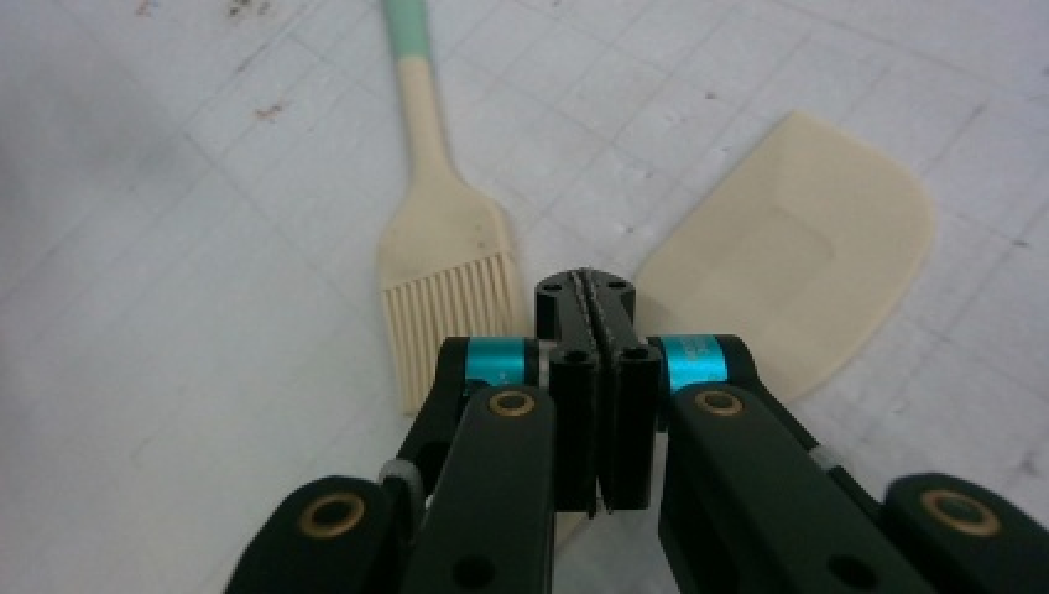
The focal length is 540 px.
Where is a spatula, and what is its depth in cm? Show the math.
Position in the image: (805, 248)
Edges: (710, 191), (867, 338)
Size in pixels = sqrt((867 - 710)^2 + (338 - 191)^2) = 215 px
Physical size: about 4.3 cm
Depth = focal length * physical size / size in pixels = 540 * 4.3 / 215 = 10.8 cm
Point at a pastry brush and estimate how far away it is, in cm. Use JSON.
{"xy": [441, 266], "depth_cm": 12.0}
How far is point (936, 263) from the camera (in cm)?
10.1
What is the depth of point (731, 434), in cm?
6.1
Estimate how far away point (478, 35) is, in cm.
15.5
